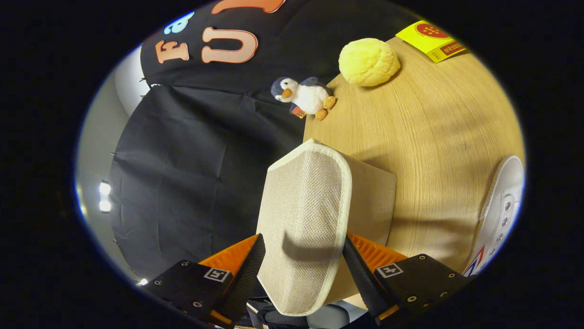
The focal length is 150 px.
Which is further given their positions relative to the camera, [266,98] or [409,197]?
[266,98]

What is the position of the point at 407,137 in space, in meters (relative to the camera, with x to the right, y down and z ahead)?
(0.201, -0.059, 0.214)

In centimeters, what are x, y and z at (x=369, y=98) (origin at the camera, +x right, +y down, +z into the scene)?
(18.9, -19.2, 32.1)

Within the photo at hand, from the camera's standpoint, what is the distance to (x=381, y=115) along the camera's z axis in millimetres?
279

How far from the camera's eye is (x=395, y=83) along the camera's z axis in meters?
0.24

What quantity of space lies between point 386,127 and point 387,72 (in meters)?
0.15

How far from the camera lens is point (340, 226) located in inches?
4.71

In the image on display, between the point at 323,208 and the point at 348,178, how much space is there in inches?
1.50

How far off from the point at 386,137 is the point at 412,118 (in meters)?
0.07

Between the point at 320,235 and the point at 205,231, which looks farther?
the point at 205,231

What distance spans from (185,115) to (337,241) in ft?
3.52

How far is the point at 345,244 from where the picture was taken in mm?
115

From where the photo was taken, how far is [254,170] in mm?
872

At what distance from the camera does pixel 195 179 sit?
754 mm

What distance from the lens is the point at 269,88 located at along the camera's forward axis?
2.522ft

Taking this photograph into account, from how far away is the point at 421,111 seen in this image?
0.18 m

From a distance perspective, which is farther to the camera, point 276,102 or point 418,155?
point 276,102

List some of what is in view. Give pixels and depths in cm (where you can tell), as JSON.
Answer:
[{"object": "plush penguin", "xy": [307, 97], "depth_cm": 45.2}, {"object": "wooden table", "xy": [432, 138]}, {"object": "white sneaker", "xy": [500, 214]}, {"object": "yellow bun", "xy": [368, 62]}]
